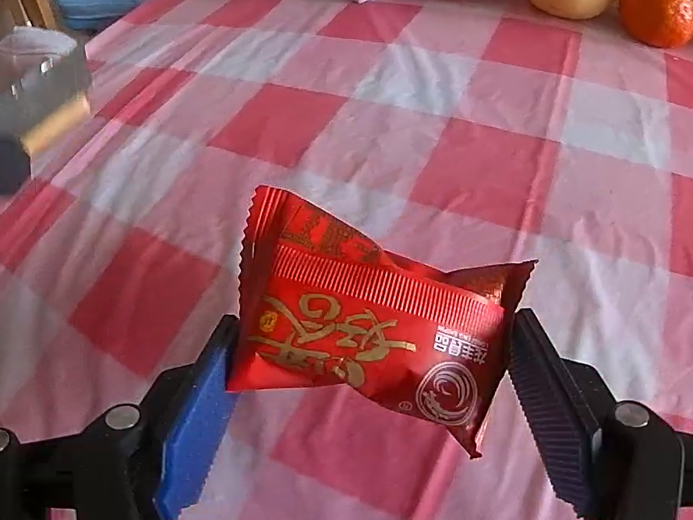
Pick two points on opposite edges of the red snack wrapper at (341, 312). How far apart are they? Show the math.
Physical span ≈ 6.6 cm
Opposite edges: (239, 285), (508, 358)
Span in pixels = sqrt((508 - 239)^2 + (358 - 285)^2) = 279 px
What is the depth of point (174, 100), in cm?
26.8
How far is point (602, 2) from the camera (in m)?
0.26
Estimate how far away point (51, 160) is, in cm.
24.7
